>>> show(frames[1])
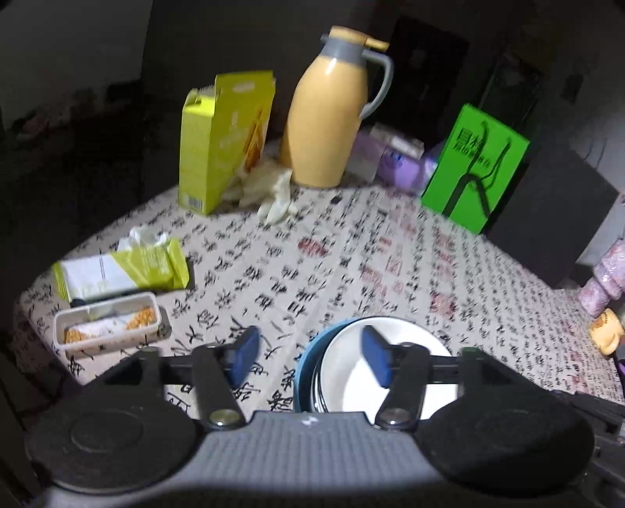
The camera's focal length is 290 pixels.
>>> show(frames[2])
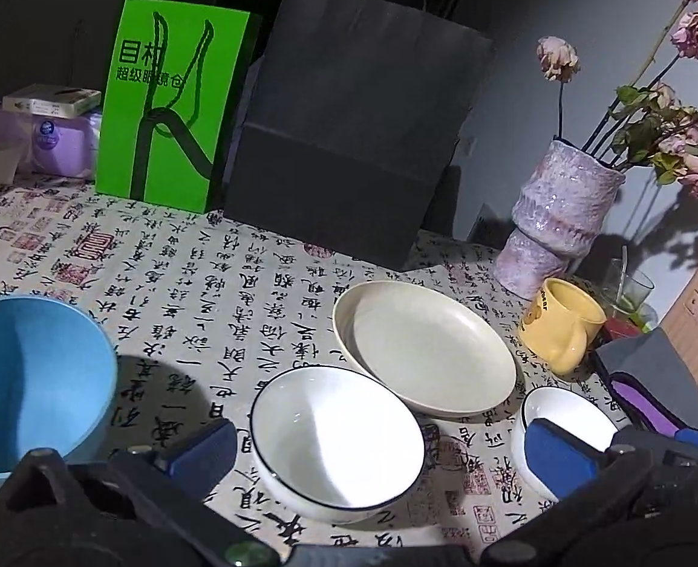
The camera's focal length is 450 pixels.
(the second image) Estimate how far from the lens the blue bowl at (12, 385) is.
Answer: Roughly 26.9 centimeters
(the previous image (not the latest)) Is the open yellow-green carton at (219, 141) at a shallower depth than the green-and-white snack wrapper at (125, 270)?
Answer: No
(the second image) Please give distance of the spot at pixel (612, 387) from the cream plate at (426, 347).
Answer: Roughly 25.1 centimeters
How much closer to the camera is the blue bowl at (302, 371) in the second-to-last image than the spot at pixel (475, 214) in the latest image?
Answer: 154.7 centimeters
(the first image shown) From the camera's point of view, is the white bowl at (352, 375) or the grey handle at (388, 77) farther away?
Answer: The grey handle
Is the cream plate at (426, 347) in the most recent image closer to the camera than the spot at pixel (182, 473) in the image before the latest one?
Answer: No
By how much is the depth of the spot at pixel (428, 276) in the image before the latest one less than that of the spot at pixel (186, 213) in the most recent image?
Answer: 13.1 centimeters
